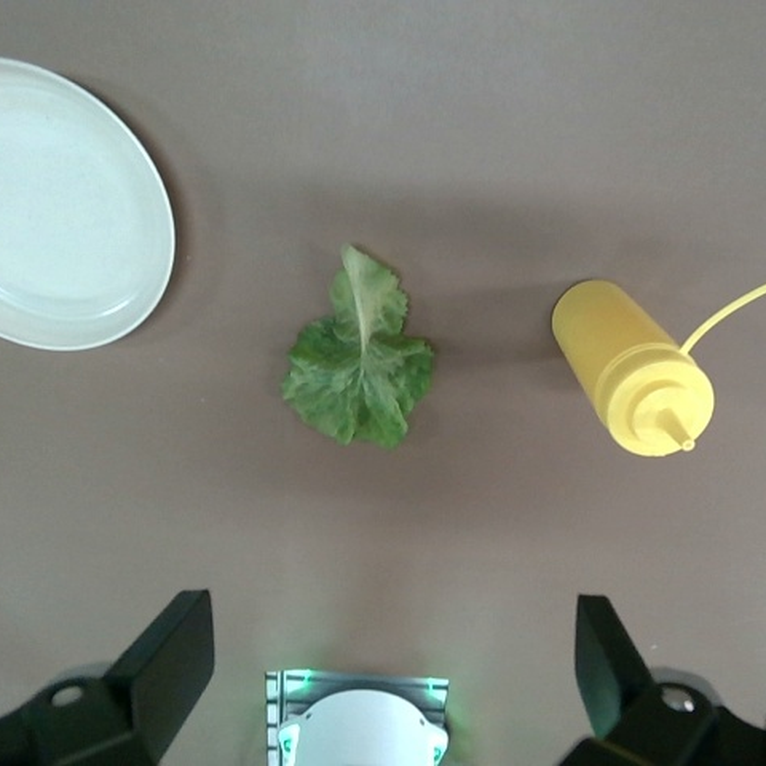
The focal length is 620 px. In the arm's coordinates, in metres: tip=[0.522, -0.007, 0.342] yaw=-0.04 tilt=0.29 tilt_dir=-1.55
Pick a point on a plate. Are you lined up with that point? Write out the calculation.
Plate: pixel (51, 224)
Spot straight below the gripper: (413, 285)
Gap right in the image ≈ -0.266 m
Gap up in the image ≈ 0.053 m
Image right, in the arm's axes = (cos(yaw), sin(yaw)) = (cos(-0.04), sin(-0.04)) = (0.999, -0.040)
Image up, in the arm's axes = (-sin(yaw), cos(yaw)) = (0.040, 0.999)
Move = gap right * image right + gap up * image up = -0.266 * (0.999, -0.040) + 0.053 * (0.040, 0.999) = (-0.264, 0.064) m
Target = tip + move = (0.522, -0.007) + (-0.264, 0.064) = (0.258, 0.057) m
Length of the move = sqrt((-0.264)^2 + 0.064^2) = 0.272 m
Lined up (within 0.02 m)? 0.272 >= 0.02, so no
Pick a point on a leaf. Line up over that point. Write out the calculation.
Leaf: pixel (358, 375)
Spot straight below the gripper: (413, 285)
Gap right in the image ≈ -0.046 m
Gap up in the image ≈ -0.068 m
Image right, in the arm's axes = (cos(yaw), sin(yaw)) = (cos(-0.04), sin(-0.04)) = (0.999, -0.040)
Image up, in the arm's axes = (-sin(yaw), cos(yaw)) = (0.040, 0.999)
Move = gap right * image right + gap up * image up = -0.046 * (0.999, -0.040) + (-0.068) * (0.040, 0.999) = (-0.049, -0.066) m
Target = tip + move = (0.522, -0.007) + (-0.049, -0.066) = (0.473, -0.073) m
Length of the move = sqrt((-0.049)^2 + (-0.066)^2) = 0.082 m
Lined up already (within 0.02 m)? 0.082 >= 0.02, so no
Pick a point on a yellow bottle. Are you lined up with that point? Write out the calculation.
Yellow bottle: pixel (640, 379)
Spot straight below the gripper: (413, 285)
Gap right in the image ≈ 0.127 m
Gap up in the image ≈ -0.013 m
Image right, in the arm's axes = (cos(yaw), sin(yaw)) = (cos(-0.04), sin(-0.04)) = (0.999, -0.040)
Image up, in the arm's axes = (-sin(yaw), cos(yaw)) = (0.040, 0.999)
Move = gap right * image right + gap up * image up = 0.127 * (0.999, -0.040) + (-0.013) * (0.040, 0.999) = (0.126, -0.018) m
Target = tip + move = (0.522, -0.007) + (0.126, -0.018) = (0.648, -0.025) m
Length of the move = sqrt(0.126^2 + (-0.018)^2) = 0.127 m
Lined up (within 0.02 m)? 0.127 >= 0.02, so no
